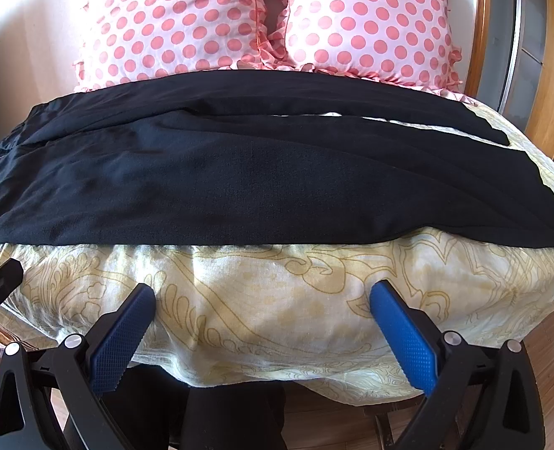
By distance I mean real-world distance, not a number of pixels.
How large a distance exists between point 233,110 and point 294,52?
0.284 m

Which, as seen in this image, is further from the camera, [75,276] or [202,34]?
[202,34]

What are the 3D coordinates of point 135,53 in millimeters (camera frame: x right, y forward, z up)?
(-281, 373, 342)

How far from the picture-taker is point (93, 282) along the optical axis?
0.366 feet

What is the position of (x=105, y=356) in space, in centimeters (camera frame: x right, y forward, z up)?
(-5.3, 6.0, -4.3)

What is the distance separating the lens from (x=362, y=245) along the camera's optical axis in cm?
13.3

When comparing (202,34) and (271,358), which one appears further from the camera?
(202,34)

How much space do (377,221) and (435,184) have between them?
0.191 ft

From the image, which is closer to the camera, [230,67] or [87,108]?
[87,108]

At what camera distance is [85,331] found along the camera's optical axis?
0.101m

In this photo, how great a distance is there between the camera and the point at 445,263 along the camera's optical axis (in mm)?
116

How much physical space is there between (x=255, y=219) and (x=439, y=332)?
0.105m

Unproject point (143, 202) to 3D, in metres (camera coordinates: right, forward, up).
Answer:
(-0.085, 0.149, 0.014)

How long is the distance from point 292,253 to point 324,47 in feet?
1.454

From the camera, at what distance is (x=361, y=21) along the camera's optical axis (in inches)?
13.70

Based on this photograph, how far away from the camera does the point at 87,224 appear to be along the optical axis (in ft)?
0.431

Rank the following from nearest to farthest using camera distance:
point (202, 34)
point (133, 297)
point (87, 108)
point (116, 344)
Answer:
1. point (116, 344)
2. point (133, 297)
3. point (87, 108)
4. point (202, 34)

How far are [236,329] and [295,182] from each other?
3.55 inches

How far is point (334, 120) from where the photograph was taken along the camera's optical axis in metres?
0.239

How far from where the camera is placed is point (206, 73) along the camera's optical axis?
1.192ft

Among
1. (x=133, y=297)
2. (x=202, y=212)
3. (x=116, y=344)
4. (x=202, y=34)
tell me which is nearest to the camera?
(x=116, y=344)

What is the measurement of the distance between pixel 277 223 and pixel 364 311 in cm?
6.4

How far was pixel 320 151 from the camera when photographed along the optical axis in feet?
0.542
